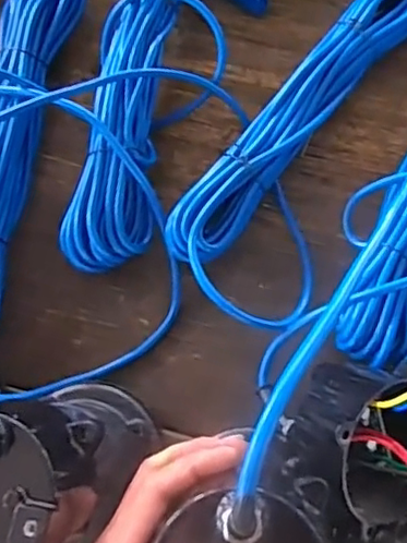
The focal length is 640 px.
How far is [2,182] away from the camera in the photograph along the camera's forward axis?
22.40 inches

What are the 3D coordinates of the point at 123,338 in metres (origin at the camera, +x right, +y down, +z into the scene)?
(-0.068, 0.055, 0.571)

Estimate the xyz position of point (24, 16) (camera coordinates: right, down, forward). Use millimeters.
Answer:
(-171, -243, 587)

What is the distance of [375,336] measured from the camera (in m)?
0.512

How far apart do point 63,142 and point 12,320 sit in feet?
0.550

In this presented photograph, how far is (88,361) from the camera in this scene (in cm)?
57.2

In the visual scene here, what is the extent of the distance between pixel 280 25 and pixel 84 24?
0.666ft

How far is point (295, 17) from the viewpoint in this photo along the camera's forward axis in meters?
0.619

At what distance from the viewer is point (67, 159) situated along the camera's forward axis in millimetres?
603

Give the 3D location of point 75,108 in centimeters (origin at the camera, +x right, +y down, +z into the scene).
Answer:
(-11.0, -14.1, 54.1)

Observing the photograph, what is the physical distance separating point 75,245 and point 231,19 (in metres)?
0.282

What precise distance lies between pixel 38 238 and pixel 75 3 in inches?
9.06

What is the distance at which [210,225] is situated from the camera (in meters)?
0.542

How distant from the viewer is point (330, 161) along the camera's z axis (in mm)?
584

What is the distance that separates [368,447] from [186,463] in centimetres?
18.2

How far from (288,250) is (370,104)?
165 mm

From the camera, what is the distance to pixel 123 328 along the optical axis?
57.2cm

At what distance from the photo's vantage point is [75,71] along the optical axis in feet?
2.079
